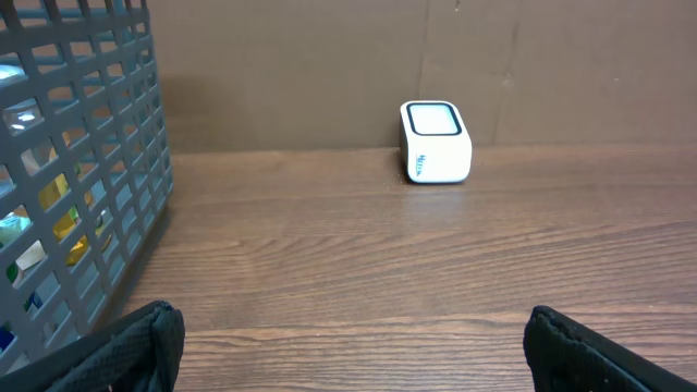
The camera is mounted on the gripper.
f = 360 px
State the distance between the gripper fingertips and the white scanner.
approx. 42.2 cm

